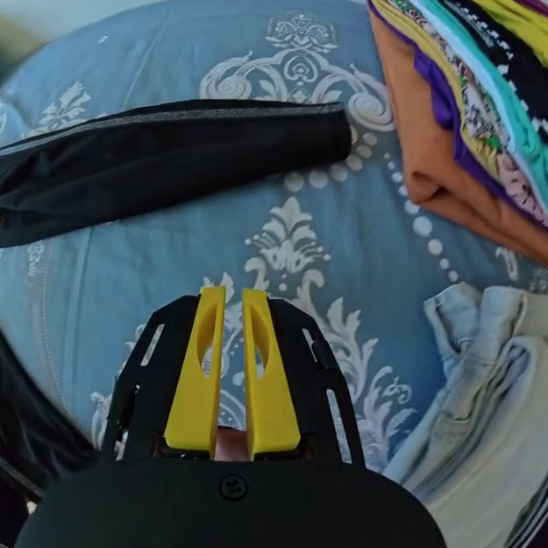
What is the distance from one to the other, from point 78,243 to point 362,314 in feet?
0.957

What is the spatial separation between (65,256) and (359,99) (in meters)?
0.370

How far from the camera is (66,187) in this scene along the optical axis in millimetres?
214

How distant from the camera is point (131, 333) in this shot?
19.7 centimetres

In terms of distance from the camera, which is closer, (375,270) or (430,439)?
(430,439)

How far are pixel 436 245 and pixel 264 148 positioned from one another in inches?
7.01

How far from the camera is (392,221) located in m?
0.210

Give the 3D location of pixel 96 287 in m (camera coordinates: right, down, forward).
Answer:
(-0.175, 0.010, 0.204)

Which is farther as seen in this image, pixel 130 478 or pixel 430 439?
pixel 430 439

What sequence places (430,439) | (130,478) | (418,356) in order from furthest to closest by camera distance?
(418,356)
(430,439)
(130,478)

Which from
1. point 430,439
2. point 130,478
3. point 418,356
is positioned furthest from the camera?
point 418,356

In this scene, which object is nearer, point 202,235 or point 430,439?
point 430,439

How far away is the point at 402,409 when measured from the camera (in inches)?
7.23

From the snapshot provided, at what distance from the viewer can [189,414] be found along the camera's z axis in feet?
0.194

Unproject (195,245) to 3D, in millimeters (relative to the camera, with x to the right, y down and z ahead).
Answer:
(-68, -26, 208)

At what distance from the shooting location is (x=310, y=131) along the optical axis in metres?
0.204

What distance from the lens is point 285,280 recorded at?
0.202m

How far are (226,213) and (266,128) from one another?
0.090m

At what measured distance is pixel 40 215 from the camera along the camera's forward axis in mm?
210

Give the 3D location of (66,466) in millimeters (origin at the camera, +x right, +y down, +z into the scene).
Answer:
(-238, 224, 161)

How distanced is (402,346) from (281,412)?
0.169 m

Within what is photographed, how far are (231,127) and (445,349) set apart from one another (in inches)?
10.67

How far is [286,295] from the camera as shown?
0.654ft
